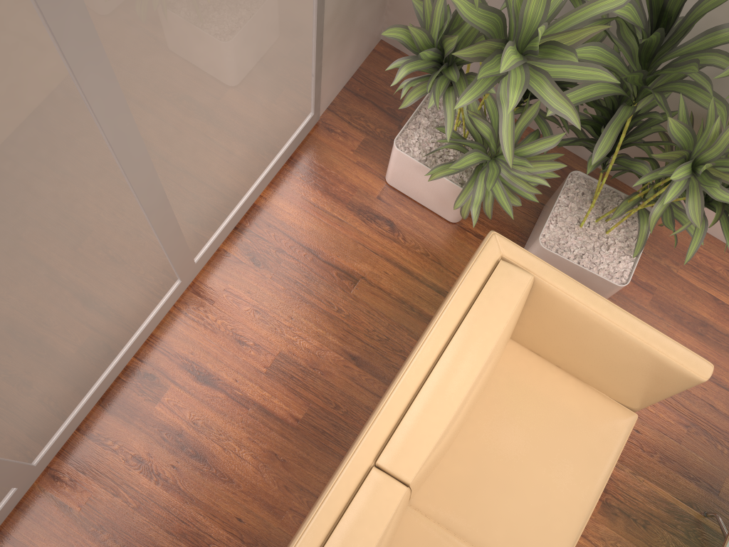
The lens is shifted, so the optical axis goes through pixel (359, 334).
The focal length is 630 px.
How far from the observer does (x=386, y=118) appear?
124 inches

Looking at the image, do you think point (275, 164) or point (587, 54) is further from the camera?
point (275, 164)

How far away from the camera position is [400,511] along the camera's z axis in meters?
1.84

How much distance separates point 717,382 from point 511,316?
150cm

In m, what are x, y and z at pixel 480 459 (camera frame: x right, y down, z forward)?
(0.44, 0.46, 2.29)

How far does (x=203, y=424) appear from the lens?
2.65 m

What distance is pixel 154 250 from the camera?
230cm

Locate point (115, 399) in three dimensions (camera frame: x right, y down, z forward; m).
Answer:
(-1.03, 0.27, 2.64)

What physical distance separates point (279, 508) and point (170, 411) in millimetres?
615

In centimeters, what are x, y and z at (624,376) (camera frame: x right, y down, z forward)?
(95, 15, 225)

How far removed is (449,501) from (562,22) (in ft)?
5.12

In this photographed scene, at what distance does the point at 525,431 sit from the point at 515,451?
0.09 metres

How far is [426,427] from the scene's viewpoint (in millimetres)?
1885

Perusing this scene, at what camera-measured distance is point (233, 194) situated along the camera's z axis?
2.67 m

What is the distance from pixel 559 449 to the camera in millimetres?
2316

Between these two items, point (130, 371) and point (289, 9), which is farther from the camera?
point (130, 371)

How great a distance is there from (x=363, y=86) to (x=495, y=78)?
152cm

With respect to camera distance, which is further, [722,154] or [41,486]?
[41,486]

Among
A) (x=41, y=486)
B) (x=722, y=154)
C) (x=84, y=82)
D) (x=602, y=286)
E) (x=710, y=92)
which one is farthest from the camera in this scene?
(x=602, y=286)

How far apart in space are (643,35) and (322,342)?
5.42ft

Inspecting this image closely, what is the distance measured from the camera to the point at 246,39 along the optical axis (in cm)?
203

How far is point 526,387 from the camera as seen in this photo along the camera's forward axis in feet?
7.84

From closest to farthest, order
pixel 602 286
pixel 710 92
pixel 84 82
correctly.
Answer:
pixel 84 82
pixel 710 92
pixel 602 286
